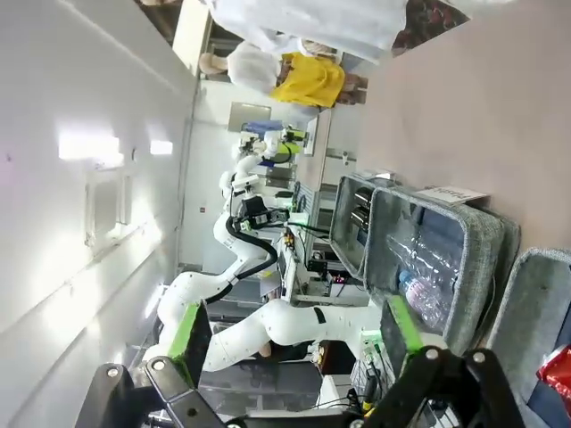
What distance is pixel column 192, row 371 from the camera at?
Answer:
From the lens, pixel column 192, row 371 is about 4.2 in away.
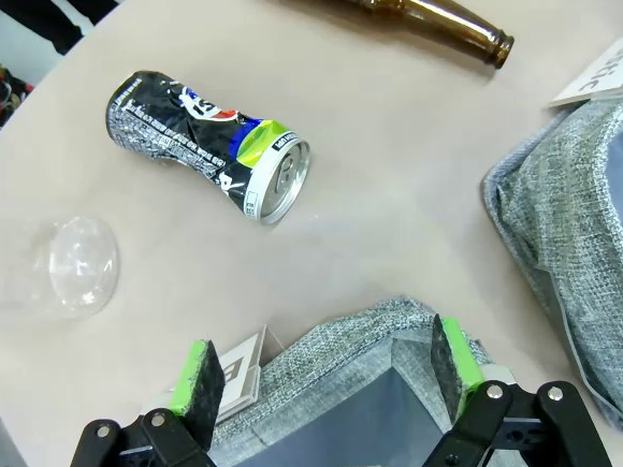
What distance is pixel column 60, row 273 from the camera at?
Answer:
From the lens, pixel column 60, row 273 is about 10.8 in away.
